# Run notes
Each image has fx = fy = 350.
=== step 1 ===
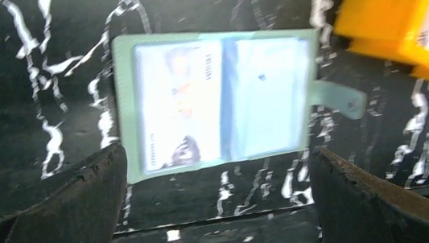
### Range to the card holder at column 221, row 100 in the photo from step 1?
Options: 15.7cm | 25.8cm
25.8cm

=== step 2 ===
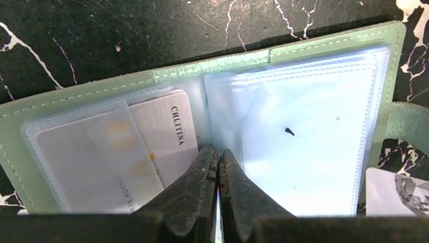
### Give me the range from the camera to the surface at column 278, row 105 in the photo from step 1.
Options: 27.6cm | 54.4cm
27.6cm

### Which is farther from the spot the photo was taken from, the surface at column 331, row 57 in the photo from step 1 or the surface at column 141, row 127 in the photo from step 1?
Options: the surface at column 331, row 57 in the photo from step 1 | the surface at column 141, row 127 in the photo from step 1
the surface at column 331, row 57 in the photo from step 1

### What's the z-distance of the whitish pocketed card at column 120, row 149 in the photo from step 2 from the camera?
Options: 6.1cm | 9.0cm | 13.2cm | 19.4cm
13.2cm

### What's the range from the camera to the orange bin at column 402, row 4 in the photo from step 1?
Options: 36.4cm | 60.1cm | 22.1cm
22.1cm

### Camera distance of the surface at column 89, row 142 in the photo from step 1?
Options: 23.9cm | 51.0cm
23.9cm

